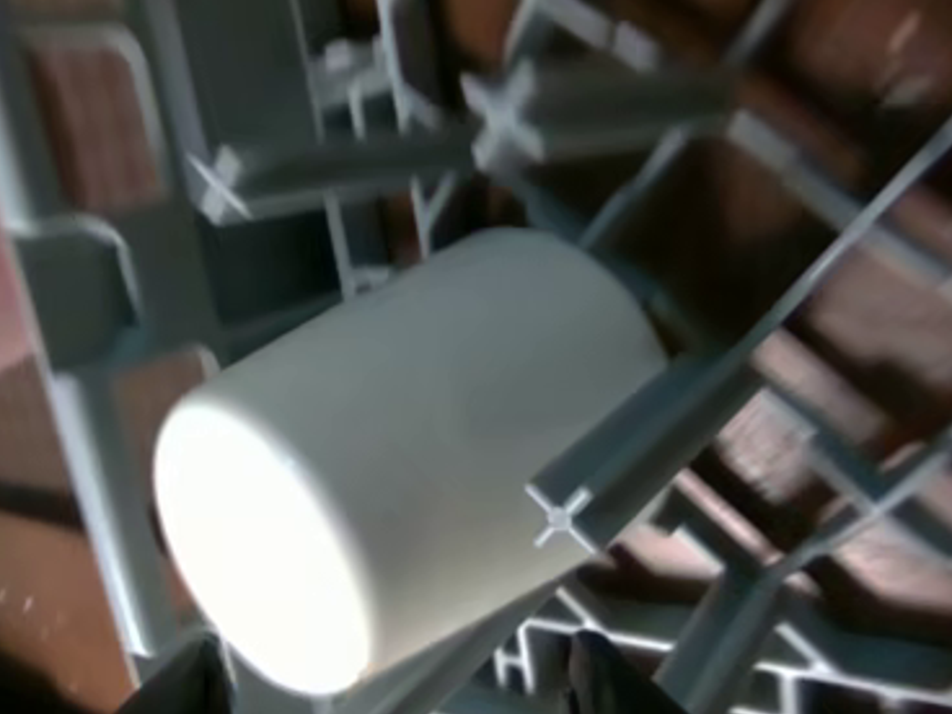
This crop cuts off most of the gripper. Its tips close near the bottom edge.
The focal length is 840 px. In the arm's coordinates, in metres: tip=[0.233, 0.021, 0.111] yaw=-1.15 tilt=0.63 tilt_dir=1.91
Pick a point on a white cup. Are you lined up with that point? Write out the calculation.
White cup: pixel (355, 451)
Where the gripper would land, going straight down: (712, 390)
Offset right in the picture ≈ -0.029 m
Offset up in the picture ≈ 0.012 m (measured in the arm's xy plane; from this camera angle, the point appears below the landing spot)
Picture right, in the arm's axes = (cos(yaw), sin(yaw)) = (cos(-1.15), sin(-1.15)) = (0.408, -0.913)
Picture up, in the arm's axes = (-sin(yaw), cos(yaw)) = (0.913, 0.408)
Move = offset right * picture right + offset up * picture up = -0.029 * (0.408, -0.913) + 0.012 * (0.913, 0.408) = (-0.001, 0.031) m
Goal = tip + move = (0.233, 0.021) + (-0.001, 0.031) = (0.232, 0.052) m
Distance to move = sqrt((-0.001)^2 + 0.031^2) = 0.031 m
Lined up (within 0.02 m)? 0.031 >= 0.02, so no
